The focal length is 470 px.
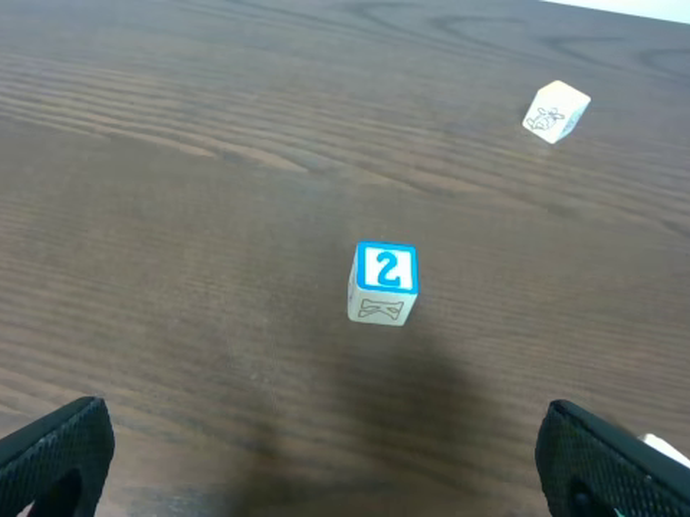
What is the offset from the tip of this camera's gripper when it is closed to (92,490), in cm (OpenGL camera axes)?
(-4.3, -1.1, 0.8)

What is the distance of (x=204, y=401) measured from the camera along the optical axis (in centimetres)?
20.8

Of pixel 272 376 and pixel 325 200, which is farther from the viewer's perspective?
pixel 325 200

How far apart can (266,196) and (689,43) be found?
1.624 ft

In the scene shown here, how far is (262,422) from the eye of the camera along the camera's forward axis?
206 mm

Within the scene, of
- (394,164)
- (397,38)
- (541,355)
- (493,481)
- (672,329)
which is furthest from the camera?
(397,38)

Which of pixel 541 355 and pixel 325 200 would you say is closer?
pixel 541 355

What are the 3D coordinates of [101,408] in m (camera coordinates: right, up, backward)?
(-0.049, -0.030, -0.091)

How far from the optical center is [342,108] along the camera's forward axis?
1.167ft

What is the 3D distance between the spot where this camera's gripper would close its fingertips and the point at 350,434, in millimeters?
122

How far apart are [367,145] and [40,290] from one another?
222 millimetres

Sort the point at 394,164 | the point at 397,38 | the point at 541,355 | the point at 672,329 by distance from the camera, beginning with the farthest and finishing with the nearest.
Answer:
the point at 397,38 > the point at 394,164 > the point at 672,329 > the point at 541,355

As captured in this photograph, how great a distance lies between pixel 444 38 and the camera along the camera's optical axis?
1.457ft

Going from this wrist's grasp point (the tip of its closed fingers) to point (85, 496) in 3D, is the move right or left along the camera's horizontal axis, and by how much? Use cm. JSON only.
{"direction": "left", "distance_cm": 4.2}

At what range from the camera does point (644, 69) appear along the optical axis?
454 millimetres

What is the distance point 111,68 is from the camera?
352mm

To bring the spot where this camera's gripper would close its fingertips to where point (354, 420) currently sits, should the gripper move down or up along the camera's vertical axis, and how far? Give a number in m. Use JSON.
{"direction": "down", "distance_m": 0.040}

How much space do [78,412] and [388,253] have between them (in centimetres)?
16.7

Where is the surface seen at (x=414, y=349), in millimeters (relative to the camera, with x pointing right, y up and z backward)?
(35, -46, -238)

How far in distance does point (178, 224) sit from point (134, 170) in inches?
2.22

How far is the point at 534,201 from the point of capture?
0.318 meters

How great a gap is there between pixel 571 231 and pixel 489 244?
6.0 centimetres

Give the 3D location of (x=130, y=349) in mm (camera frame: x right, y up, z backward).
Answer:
(-103, -44, -217)

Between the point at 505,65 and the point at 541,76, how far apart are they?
0.108 feet

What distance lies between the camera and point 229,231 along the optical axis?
268mm

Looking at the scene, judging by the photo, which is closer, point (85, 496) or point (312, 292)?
point (85, 496)

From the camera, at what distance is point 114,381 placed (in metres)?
0.207
